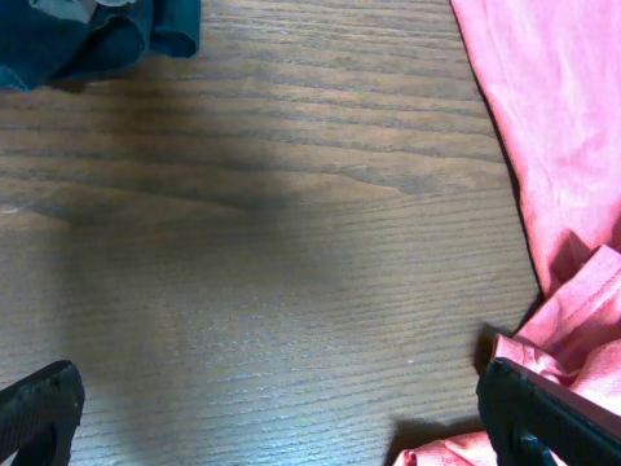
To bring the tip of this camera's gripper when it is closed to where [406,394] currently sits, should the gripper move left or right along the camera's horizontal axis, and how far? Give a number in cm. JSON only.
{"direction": "right", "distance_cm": 5.3}

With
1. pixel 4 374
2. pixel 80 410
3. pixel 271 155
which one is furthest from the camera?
pixel 271 155

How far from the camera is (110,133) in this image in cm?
19.3

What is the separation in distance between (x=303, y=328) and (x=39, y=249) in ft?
0.403

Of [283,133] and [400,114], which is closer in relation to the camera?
[283,133]

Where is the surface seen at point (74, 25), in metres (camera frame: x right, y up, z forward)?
(-0.086, 0.075, 0.146)

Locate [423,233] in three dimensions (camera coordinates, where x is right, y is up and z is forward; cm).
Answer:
(5.9, 0.0, 22.4)

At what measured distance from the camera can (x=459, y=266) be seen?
0.226 metres

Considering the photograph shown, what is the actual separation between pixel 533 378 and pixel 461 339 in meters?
0.140

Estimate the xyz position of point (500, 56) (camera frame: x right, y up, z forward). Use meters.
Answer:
(0.114, 0.107, 0.260)

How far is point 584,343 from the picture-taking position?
0.219 m

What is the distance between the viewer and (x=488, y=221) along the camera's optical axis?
0.773ft

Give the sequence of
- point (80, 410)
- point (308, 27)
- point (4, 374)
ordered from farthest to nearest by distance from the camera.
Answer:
point (308, 27) → point (4, 374) → point (80, 410)

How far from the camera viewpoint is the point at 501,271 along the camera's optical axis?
0.231 m

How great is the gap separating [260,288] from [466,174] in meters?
0.131

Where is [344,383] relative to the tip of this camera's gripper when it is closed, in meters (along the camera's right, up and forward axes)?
(0.023, -0.037, 0.103)

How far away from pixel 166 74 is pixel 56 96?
5.2cm

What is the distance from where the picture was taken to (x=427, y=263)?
0.221 meters

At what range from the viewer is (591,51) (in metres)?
0.281

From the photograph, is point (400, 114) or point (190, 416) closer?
point (190, 416)

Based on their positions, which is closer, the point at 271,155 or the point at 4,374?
the point at 4,374

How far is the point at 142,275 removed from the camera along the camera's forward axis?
18.4cm

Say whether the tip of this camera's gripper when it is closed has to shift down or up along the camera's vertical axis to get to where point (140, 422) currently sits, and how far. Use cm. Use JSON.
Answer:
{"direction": "down", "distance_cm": 4.6}

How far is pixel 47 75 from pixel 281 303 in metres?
0.131

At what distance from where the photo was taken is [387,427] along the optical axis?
0.198 m

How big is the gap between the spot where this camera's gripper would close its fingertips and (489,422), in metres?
0.048

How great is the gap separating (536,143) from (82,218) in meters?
0.248
